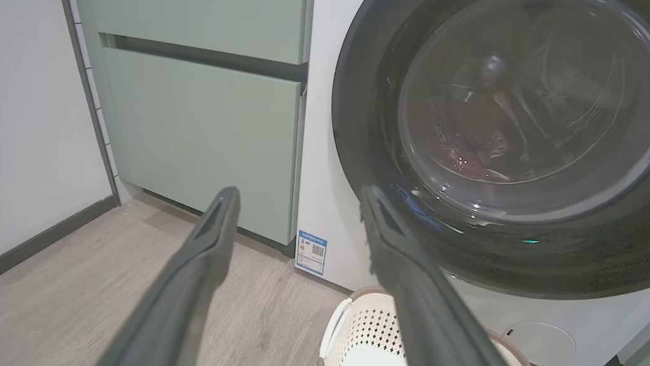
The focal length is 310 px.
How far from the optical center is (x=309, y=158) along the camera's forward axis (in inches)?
22.60

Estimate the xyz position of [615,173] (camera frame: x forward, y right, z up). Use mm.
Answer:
(404, 376, 12)

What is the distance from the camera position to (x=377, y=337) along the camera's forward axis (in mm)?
616

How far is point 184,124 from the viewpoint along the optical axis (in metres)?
0.686

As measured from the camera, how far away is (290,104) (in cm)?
53.5

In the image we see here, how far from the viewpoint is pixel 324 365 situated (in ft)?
1.475

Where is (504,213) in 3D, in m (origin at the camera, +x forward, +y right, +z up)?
(0.478, 0.269, -0.046)

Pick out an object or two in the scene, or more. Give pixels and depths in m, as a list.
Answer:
- clothes (460, 157): 0.490 m
- washing machine (329, 129): 0.524 m
- basket (370, 331): 0.612 m
- dark skirting (1, 261): 0.711 m

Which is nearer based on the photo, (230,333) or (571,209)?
(571,209)

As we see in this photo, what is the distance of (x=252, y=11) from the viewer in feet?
1.560

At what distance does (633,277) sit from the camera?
0.396 metres

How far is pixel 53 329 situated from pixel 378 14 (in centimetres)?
85.9

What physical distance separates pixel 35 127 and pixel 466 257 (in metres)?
0.978

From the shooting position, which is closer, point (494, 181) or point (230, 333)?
point (494, 181)

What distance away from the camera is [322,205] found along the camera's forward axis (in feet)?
2.032

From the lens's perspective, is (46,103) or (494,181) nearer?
(494,181)

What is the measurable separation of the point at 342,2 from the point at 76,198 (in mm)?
929

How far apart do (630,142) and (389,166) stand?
0.302 m
